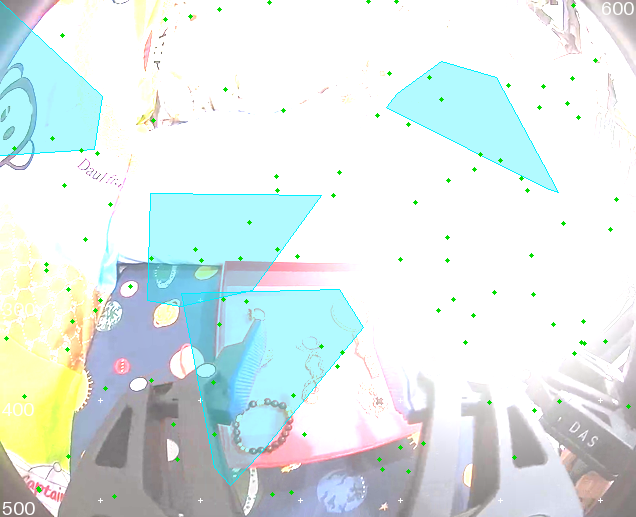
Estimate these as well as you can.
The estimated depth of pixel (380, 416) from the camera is 23.3 cm.
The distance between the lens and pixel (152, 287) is 29.5 cm.
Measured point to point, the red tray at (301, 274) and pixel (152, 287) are 22.3 cm apart.
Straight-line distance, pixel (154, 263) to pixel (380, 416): 38.7 cm.
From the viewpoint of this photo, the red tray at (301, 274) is 34.2 cm away.
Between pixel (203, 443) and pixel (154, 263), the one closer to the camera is pixel (203, 443).
